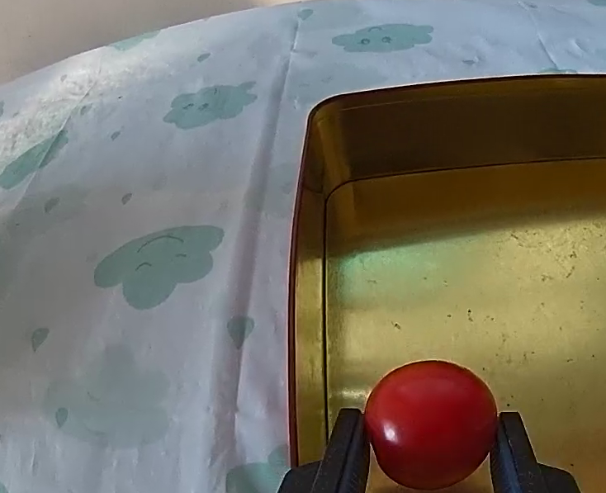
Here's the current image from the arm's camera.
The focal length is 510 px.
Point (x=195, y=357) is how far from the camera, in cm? Approximately 20 cm.
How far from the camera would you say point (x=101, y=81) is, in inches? Roughly 15 in.
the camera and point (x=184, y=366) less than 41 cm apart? yep
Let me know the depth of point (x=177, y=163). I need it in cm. 28 cm from the camera.
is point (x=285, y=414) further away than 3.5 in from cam yep
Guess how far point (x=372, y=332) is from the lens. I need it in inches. 7 in from the camera.
